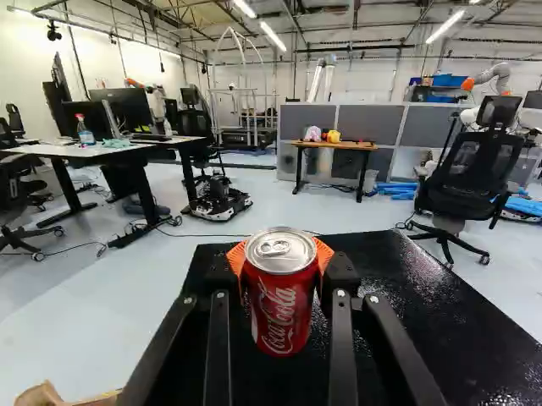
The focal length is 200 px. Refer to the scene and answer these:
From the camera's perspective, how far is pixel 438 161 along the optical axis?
2.012 m

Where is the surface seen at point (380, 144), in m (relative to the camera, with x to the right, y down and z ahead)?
(1.423, -0.954, 2.846)

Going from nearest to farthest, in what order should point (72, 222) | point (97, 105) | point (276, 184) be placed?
point (97, 105) → point (72, 222) → point (276, 184)

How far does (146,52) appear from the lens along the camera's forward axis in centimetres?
619.9

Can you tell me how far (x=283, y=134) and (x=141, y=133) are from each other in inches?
73.60

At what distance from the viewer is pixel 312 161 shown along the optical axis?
3.129 m

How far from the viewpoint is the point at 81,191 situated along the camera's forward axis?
112.33 inches

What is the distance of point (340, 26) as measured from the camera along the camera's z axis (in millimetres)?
6072

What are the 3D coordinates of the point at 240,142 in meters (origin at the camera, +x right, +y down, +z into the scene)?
(-1.070, -1.881, 5.484)

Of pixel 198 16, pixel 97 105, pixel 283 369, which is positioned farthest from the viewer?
pixel 198 16

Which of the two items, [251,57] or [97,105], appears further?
[251,57]

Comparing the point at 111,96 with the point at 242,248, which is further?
the point at 111,96

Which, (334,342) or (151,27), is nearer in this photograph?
(334,342)

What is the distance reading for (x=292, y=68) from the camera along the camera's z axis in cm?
642.1

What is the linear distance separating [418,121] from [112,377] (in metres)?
3.647

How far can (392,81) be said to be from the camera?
6.399 m

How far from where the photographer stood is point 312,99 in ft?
10.055

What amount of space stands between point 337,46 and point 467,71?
400.3 centimetres

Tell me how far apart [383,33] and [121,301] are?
28.543 ft

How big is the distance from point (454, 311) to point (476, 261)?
189.9 centimetres

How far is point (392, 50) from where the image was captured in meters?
6.144

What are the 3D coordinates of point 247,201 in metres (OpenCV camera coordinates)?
(-0.381, -0.121, 2.422)

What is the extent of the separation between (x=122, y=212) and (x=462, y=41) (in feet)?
31.153
